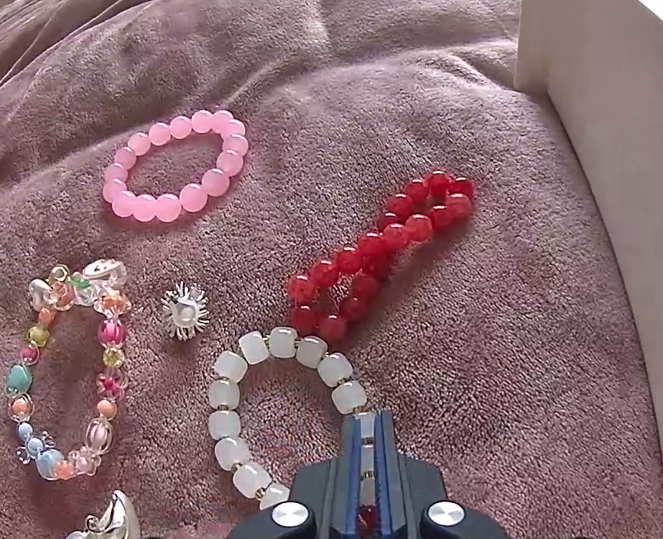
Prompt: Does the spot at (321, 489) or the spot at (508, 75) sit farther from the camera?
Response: The spot at (508, 75).

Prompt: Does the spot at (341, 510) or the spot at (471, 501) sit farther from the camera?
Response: The spot at (471, 501).

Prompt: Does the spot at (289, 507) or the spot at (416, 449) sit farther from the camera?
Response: The spot at (416, 449).

